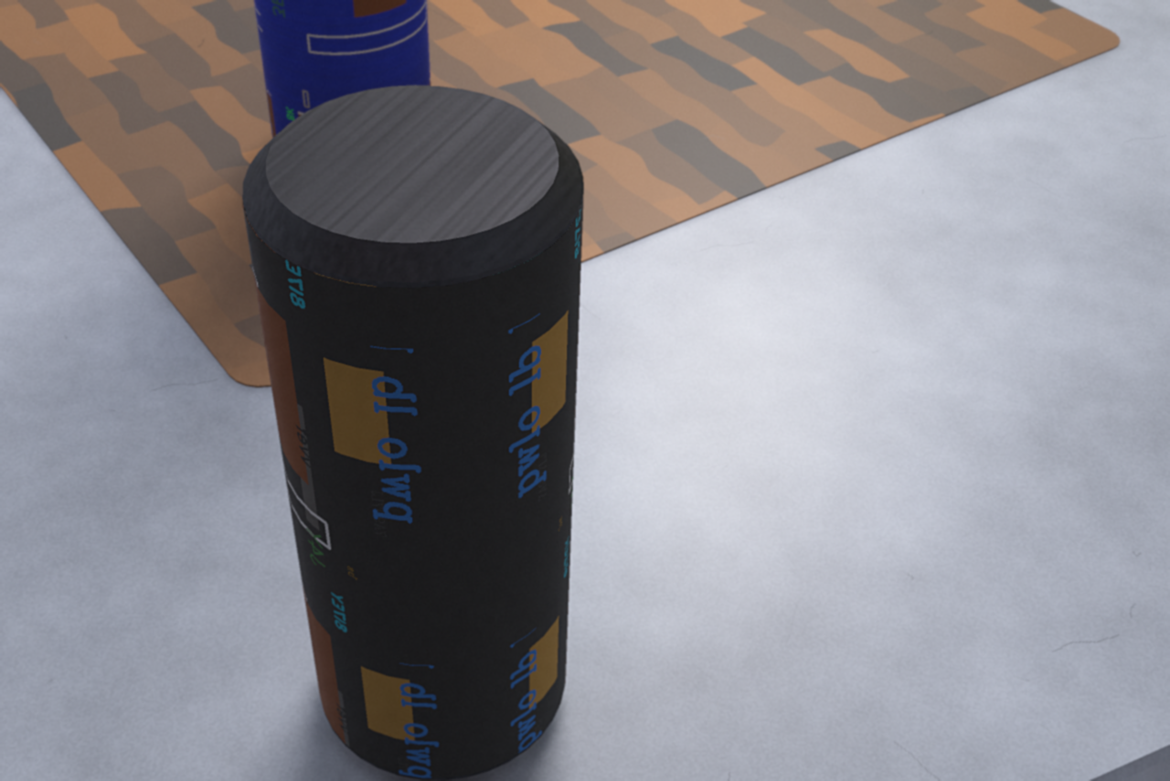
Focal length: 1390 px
Where along the depth axis is the can seen at (426, 412), counting from the camera? Report lengths in cm. Format: JSON

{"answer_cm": 21.5}

how far apart the can seen at (426, 412) and point (452, 572)
Report lengths in cm. Format: JSON

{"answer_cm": 3.8}

Looking at this photo, is point (569, 450) or point (227, 26) farther from where the picture was taken? Format: JSON

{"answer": "point (227, 26)"}

What is the depth value of point (370, 731)? Report lengths in cm. Format: JSON

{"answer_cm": 27.5}

Estimate the distance between the camera and point (409, 519). Report lengths in cm. Format: JSON

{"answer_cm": 23.0}

Tell me the distance from the viewpoint to point (368, 26). Report lengths in cm. Format: JSON

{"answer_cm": 41.4}

Please report the distance between the lens and point (452, 572). Report lengths in cm. Format: JSON

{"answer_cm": 24.0}

how far away is point (814, 221) from the camera in this shot
Report lengths in cm. Format: JSON

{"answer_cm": 44.2}

